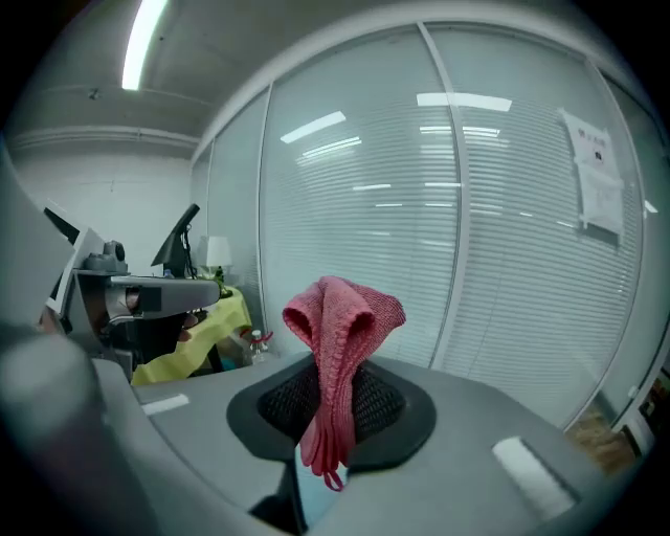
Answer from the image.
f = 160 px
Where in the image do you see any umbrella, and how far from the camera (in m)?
No umbrella visible
cloth visible?
Yes
